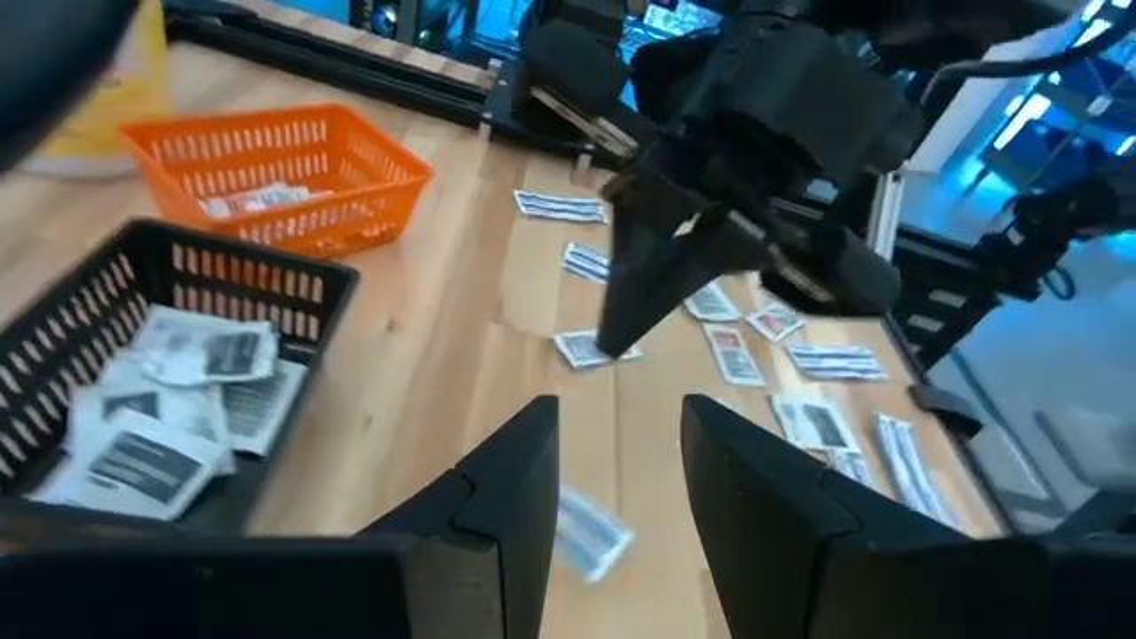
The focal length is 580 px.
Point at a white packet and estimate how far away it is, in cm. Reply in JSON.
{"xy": [139, 471], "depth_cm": 23.6}
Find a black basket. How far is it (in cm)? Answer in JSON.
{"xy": [164, 265], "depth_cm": 29.3}
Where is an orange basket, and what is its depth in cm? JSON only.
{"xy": [210, 157], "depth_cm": 37.8}
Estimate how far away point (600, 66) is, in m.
0.225
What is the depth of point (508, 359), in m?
0.368
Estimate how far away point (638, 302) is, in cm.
24.5
